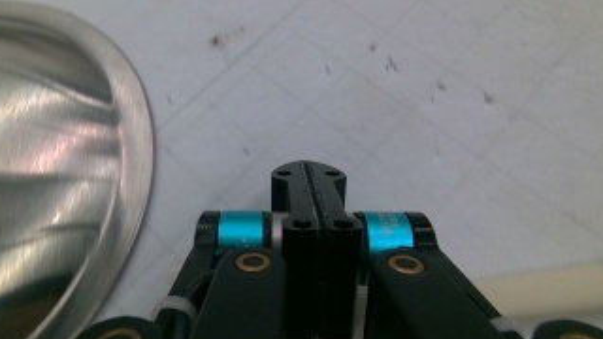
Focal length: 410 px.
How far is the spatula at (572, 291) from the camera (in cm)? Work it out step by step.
Actual span ≈ 1.1 cm
Edges: (569, 266), (576, 311)
Apparent span = √((576 - 569)² + (311 - 266)²) = 46 px
Distance from the camera = focal length · actual span / apparent span = 410 · 1.1 / 46 = 9.8 cm
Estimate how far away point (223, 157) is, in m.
0.123
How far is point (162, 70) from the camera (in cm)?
13.8
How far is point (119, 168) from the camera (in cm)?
12.2
